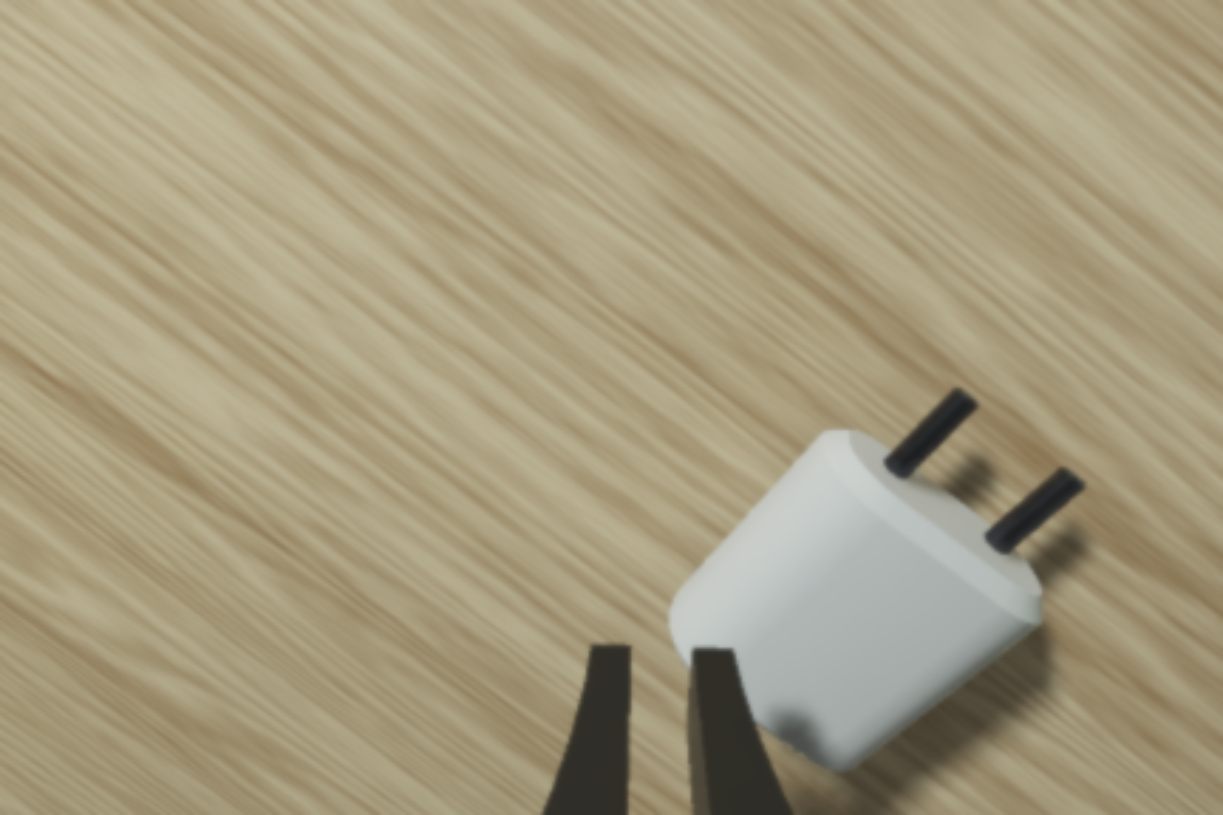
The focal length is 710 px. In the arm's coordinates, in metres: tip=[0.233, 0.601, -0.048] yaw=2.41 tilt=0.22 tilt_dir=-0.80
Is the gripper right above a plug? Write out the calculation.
Plug: pixel (864, 590)
Spot straight below the gripper: (705, 526)
Gap right in the image ≈ 0.026 m
Gap up in the image ≈ 0.007 m (measured in the arm's xy plane; from this camera angle, the point appears below the landing spot)
Image right, in the arm's axes = (cos(yaw), sin(yaw)) = (cos(2.41), sin(2.41)) = (-0.744, 0.668)
Image up, in the arm's axes = (-sin(yaw), cos(yaw)) = (-0.668, -0.744)
Move = gap right × image right + gap up × image up = 0.026 × (-0.744, 0.668) + 0.007 × (-0.668, -0.744) = (-0.024, 0.012) m
New position = tip + move = (0.233, 0.601) + (-0.024, 0.012) = (0.209, 0.613) m
Distance to move = √((-0.024)² + 0.012²) = 0.027 m
Lined up (within 0.02 m)? 0.027 ≥ 0.02, so no
